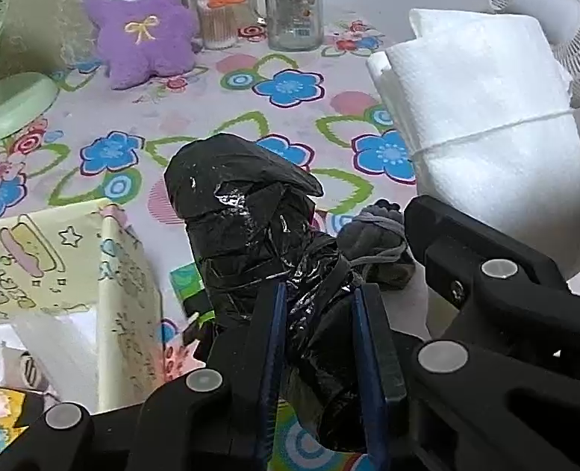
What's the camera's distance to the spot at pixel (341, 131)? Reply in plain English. The camera sees the spot at pixel (341, 131) at a depth of 44.7 cm.
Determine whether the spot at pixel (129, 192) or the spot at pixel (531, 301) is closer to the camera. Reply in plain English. Between the spot at pixel (531, 301) and the spot at pixel (129, 192), the nearer to the camera turns out to be the spot at pixel (531, 301).
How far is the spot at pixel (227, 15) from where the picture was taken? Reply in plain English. The spot at pixel (227, 15) sits 58.3 cm from the camera.
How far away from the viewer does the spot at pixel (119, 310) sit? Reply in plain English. The spot at pixel (119, 310) is at a depth of 20.4 cm.
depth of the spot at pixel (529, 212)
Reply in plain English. The scene depth at the spot at pixel (529, 212) is 11.0 cm.
